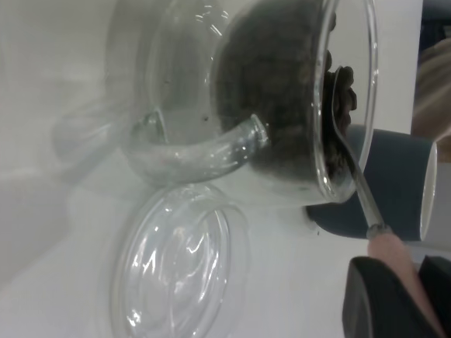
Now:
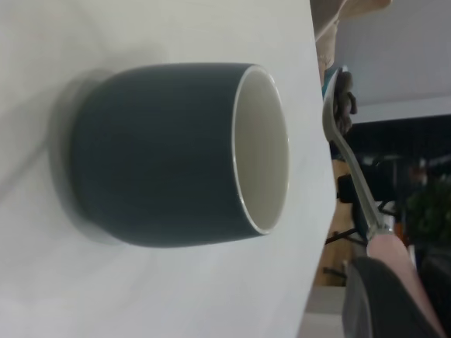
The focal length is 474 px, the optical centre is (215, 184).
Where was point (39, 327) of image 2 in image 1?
[276, 251]
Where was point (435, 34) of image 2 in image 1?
out of view
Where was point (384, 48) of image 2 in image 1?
[446, 202]
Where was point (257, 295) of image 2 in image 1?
[342, 335]
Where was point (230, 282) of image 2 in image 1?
[334, 309]
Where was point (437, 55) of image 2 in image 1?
out of view
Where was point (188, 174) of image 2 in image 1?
[393, 187]
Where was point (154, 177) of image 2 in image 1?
[370, 185]
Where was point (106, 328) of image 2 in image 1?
[291, 279]
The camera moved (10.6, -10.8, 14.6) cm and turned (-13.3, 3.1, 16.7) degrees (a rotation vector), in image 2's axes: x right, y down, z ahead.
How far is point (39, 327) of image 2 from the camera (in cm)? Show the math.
Same point in image 1: (276, 251)
Lens distortion: small
With the camera's turn undone = (276, 251) rotated by (13.3, -3.1, -16.7) degrees = (251, 125)
Parallax in x = 251 - 39 = 212 px
Pixels from centre = 251 - 215 = 36 px
Depth = (focal length * move right - pixels from centre * move ahead) / parallax = (474 * 10.6 - 36 * 14.6) / 212 = (5024.4 - 525.6) / 212 = 4498.8 / 212 = 21.2 cm
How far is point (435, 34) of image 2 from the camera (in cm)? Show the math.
Same point in image 1: out of view, so can't triangulate
Depth by eye: about 129.8 cm
